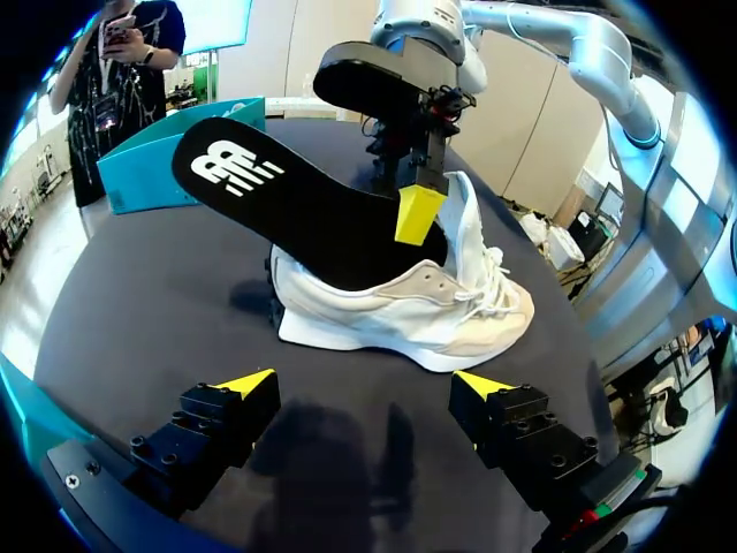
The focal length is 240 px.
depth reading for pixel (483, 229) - 0.428 m
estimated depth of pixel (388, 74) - 0.122 m
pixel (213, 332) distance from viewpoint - 0.215 m
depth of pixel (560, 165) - 1.814 m
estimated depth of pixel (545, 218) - 2.338 m
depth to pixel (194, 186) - 0.109 m
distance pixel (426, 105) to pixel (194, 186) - 0.158 m
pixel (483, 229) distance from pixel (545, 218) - 2.832 m
